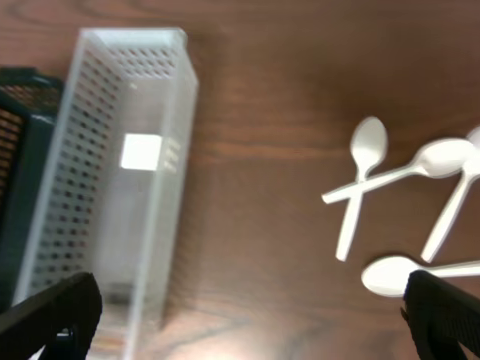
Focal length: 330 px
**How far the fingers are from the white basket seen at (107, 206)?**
35.5 cm

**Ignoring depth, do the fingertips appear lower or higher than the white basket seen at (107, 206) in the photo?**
lower

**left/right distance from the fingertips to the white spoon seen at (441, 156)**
right by 21.4 cm

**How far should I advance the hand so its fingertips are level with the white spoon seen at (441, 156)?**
26.5 cm

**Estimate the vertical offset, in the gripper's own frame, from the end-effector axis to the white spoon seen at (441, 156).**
down by 5.5 cm

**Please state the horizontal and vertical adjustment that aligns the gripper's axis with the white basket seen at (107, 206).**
left by 17.5 cm / down by 12.9 cm

